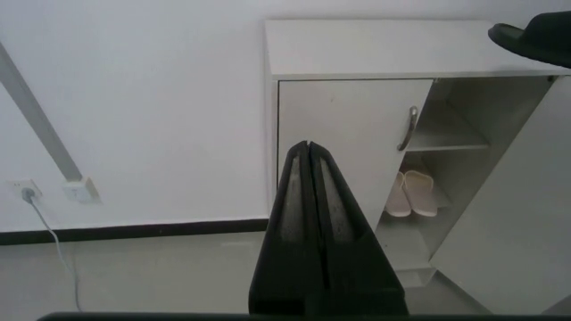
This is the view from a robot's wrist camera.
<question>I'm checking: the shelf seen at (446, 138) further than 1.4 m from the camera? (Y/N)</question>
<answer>N</answer>
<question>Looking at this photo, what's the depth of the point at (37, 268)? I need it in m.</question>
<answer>about 1.128 m</answer>
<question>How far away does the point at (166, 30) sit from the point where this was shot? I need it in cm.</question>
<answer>about 71.2 cm</answer>
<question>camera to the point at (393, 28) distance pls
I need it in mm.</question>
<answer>about 671 mm</answer>
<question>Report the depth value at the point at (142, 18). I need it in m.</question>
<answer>about 0.689 m</answer>
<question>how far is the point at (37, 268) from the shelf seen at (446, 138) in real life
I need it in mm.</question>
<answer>about 1511 mm</answer>
